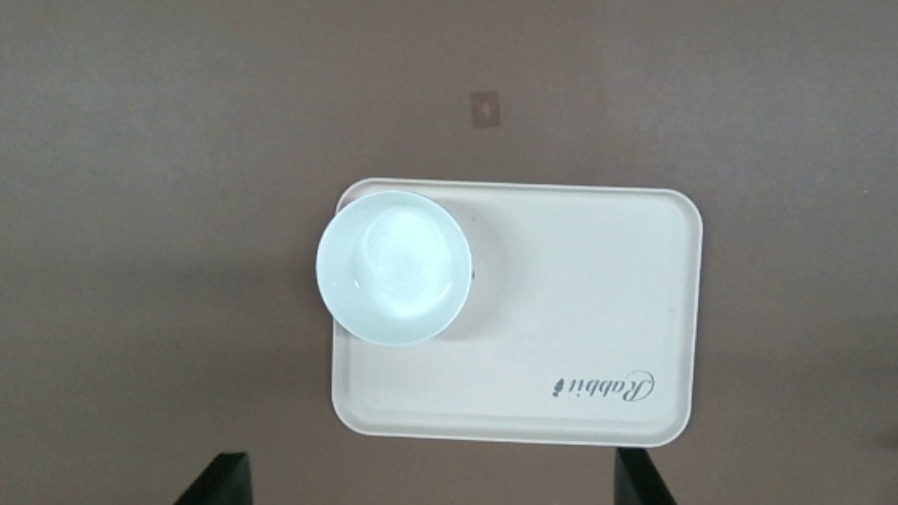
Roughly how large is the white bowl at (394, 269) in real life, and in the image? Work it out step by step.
True size ≈ 12.2 cm
Edges: (316, 268), (472, 268)
Size in the image = 472 − 316 = 156 px
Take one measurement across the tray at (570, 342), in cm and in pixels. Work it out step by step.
True size ≈ 22.0 cm
Edges: (511, 440), (521, 184)
Size in the image = √((521 − 511)² + (440 − 184)²) = 256 px
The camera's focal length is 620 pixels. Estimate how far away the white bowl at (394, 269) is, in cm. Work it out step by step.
Depth = focal length × true size / size in the image = 620 × 12.2 / 156 = 48.5 cm
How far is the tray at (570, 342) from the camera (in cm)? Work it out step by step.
Depth = focal length × true size / size in the image = 620 × 22.0 / 256 = 53.3 cm
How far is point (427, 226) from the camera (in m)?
0.497
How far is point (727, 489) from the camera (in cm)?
53.2
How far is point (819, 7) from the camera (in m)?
0.502
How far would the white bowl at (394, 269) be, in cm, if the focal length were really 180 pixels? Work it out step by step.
Depth = focal length × true size / size in the image = 180 × 12.2 / 156 = 14.1 cm
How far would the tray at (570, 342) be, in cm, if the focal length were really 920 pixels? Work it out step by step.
Depth = focal length × true size / size in the image = 920 × 22.0 / 256 = 79.1 cm
